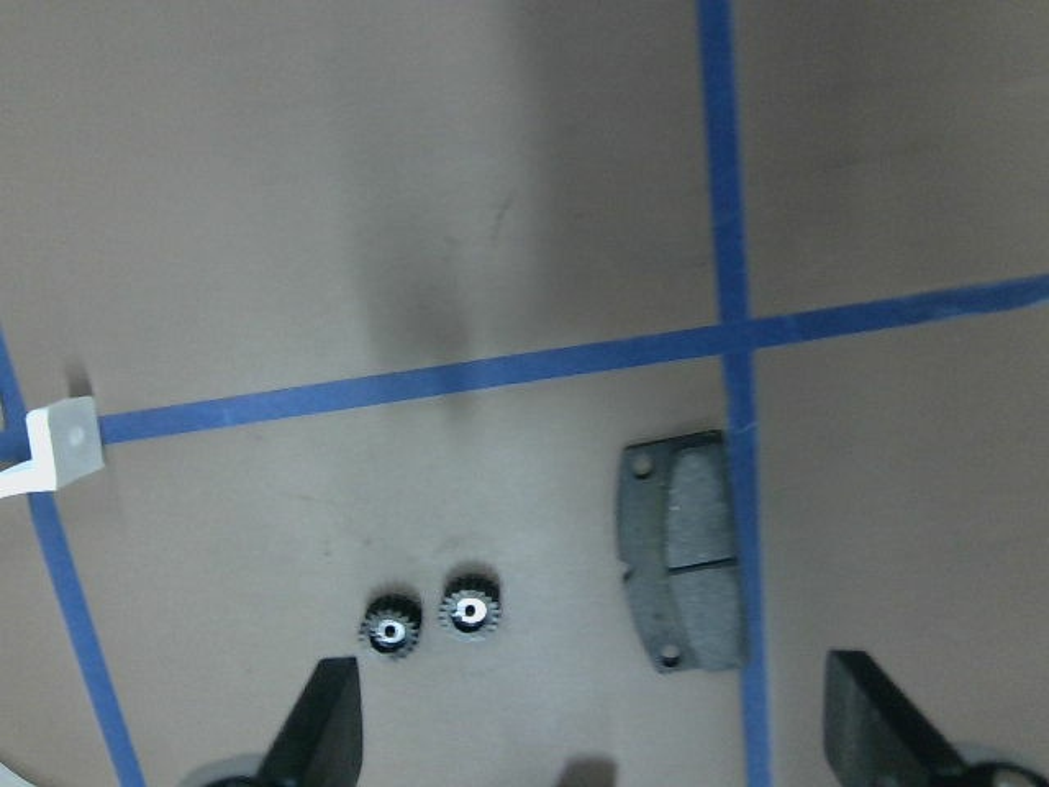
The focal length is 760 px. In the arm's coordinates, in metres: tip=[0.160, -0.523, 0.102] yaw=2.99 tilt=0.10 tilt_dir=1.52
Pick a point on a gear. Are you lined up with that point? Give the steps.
Gear: at (471, 610)
Going straight down, the gripper lands at: (563, 496)
Error right in the image ≈ -0.033 m
Error up in the image ≈ -0.040 m
Image right, in the arm's axes = (cos(yaw), sin(yaw)) = (cos(2.99), sin(2.99)) = (-0.989, 0.151)
Image up, in the arm's axes = (-sin(yaw), cos(yaw)) = (-0.151, -0.989)
Move = error right × image right + error up × image up = -0.033 × (-0.989, 0.151) + (-0.040) × (-0.151, -0.989) = (0.039, 0.035) m
Goal = tip + move = (0.160, -0.523) + (0.039, 0.035) = (0.199, -0.488) m
Length of the move = √(0.039² + 0.035²) = 0.052 m
Lined up (within 0.02 m)? 0.052 ≥ 0.02, so no
